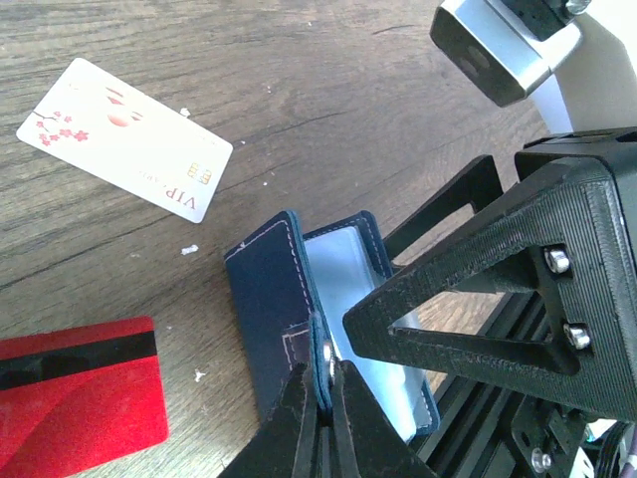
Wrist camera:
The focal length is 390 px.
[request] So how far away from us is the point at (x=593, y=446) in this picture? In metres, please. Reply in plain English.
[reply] The range from the camera to the point at (x=593, y=446) is 0.338 metres.
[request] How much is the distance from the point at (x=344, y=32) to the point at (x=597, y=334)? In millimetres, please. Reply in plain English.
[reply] As the crow flies, the point at (x=344, y=32) to the point at (x=597, y=334) is 296 millimetres.
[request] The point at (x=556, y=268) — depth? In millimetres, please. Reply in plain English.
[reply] The camera is separated from the point at (x=556, y=268) by 96 millimetres.
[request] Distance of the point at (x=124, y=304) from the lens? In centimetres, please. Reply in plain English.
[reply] The distance from the camera to the point at (x=124, y=304) is 17.0 centimetres.
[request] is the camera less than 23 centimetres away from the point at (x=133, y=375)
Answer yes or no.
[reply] Yes.
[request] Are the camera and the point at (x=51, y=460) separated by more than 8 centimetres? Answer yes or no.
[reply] Yes.
